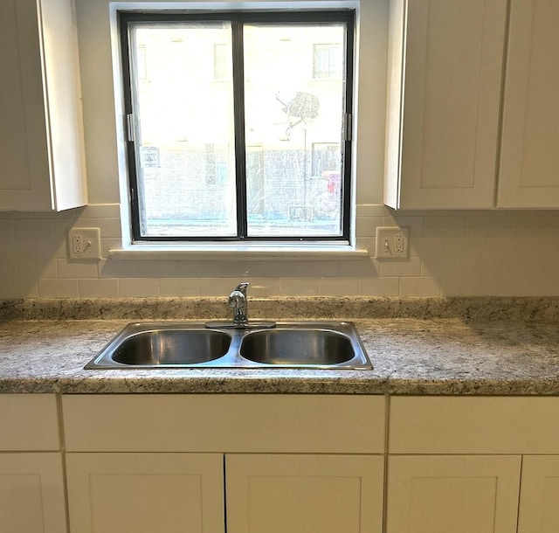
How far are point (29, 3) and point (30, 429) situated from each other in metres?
1.22

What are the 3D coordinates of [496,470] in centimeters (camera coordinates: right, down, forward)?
(59, 56, 144)

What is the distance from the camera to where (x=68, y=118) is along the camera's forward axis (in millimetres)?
1772

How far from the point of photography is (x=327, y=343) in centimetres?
185

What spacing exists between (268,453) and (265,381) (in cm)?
21

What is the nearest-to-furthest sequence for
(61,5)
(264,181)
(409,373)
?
(409,373)
(61,5)
(264,181)

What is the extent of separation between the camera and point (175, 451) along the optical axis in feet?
4.74

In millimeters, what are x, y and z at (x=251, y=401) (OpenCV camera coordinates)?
(-74, 364, 1419)

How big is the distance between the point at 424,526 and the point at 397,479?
6.6 inches

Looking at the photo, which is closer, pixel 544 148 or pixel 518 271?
pixel 544 148

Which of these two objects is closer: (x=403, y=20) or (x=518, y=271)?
(x=403, y=20)

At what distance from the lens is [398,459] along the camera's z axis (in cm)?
144

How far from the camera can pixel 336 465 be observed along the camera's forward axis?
4.74ft

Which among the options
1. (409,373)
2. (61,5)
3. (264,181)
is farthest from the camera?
(264,181)

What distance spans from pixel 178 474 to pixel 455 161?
48.2 inches

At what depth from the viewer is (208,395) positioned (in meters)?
1.42

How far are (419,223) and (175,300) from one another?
3.10 ft

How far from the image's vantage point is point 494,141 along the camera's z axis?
5.23 ft

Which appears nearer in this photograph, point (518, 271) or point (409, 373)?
point (409, 373)

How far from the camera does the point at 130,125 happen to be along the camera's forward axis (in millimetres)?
1969

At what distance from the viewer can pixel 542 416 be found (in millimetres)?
1403

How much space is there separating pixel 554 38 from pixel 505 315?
0.95m

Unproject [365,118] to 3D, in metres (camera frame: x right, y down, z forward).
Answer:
(0.31, -0.53, 1.87)
